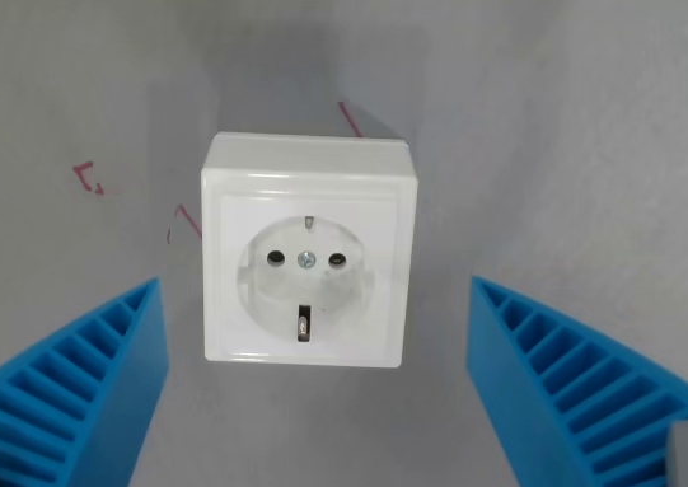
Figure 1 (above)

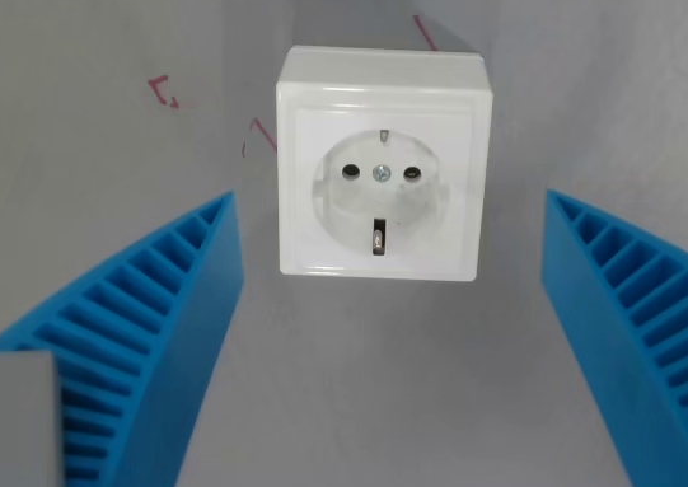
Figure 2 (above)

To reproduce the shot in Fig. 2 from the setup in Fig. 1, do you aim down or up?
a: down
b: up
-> a: down
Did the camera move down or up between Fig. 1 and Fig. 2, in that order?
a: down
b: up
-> a: down
